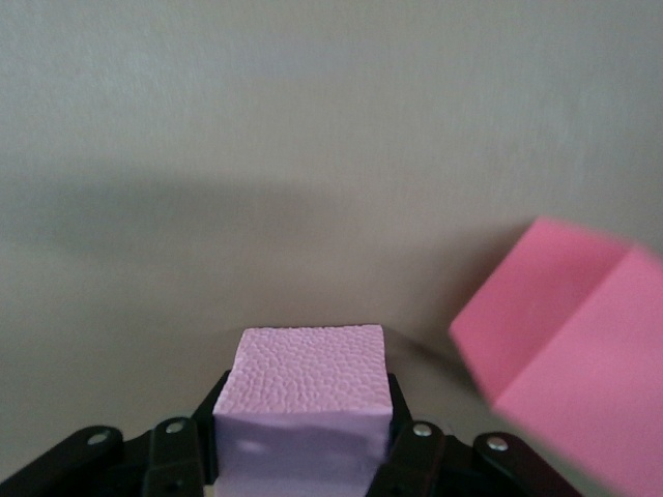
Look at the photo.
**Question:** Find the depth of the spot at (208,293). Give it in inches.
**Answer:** 6.7 inches

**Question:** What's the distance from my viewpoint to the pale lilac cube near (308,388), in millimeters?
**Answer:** 133 millimeters

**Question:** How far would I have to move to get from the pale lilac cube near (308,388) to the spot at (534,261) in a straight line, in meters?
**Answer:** 0.090 meters

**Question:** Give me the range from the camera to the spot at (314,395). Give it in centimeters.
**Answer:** 13.0 centimeters

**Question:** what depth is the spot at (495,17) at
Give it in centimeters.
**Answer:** 14.4 centimeters

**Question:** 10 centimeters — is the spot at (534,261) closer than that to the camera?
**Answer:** No

